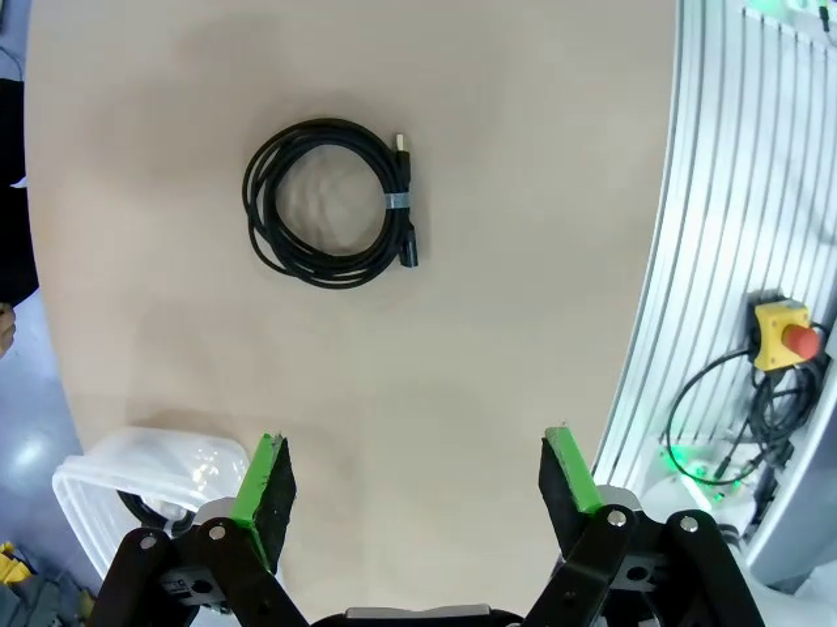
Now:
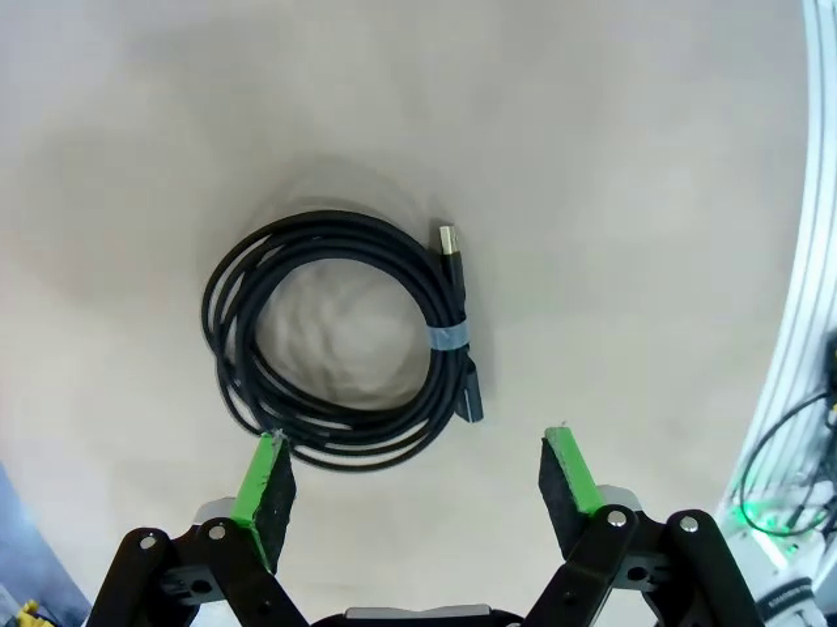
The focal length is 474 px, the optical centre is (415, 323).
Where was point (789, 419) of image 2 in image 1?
[712, 370]
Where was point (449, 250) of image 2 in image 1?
[400, 149]
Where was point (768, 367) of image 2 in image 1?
[644, 269]
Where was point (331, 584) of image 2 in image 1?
[299, 424]
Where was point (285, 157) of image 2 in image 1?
[310, 90]
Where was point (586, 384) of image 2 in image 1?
[493, 256]
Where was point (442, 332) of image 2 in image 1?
[392, 196]
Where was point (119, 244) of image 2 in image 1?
[192, 137]
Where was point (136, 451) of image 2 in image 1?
[170, 293]
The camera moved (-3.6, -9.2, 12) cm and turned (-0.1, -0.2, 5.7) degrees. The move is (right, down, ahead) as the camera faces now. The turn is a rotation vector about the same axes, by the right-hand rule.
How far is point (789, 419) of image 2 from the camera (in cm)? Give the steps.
Same point in image 1: (712, 370)
Lens distortion: too large to triangulate
Estimated depth ~ 43.0 cm
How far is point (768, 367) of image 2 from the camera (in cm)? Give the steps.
Same point in image 1: (644, 269)
Lens distortion: too large to triangulate
Estimated depth ~ 23.8 cm
